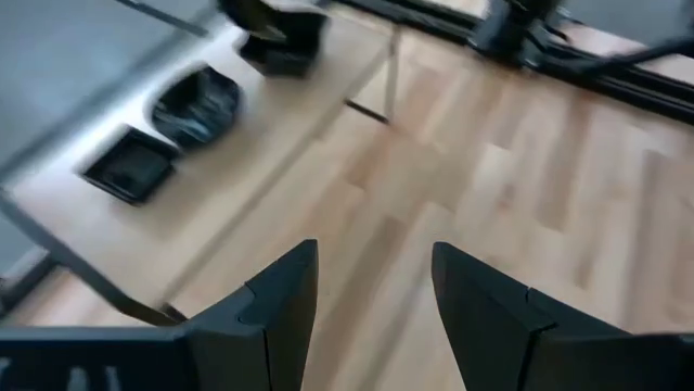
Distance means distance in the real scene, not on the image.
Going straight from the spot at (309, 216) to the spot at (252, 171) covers 157 mm.
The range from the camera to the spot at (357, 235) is 469 mm.
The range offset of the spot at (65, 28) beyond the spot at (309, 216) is 1522 mm.
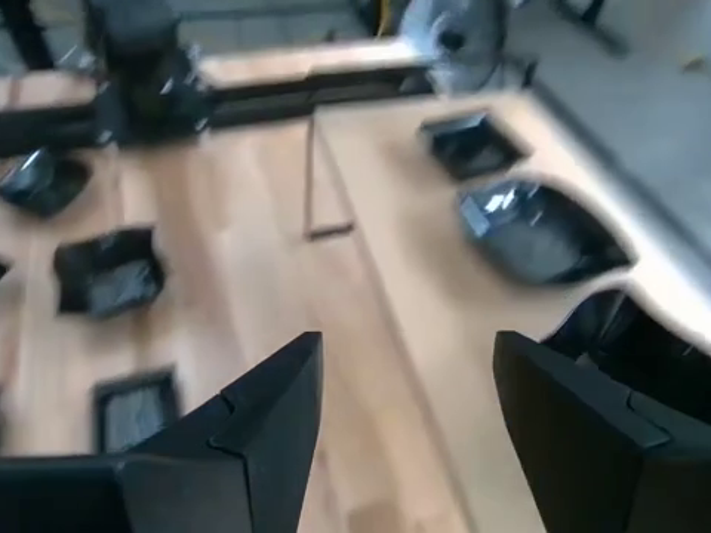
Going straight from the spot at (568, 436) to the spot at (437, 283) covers 213 mm.
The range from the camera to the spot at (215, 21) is 2582 mm.
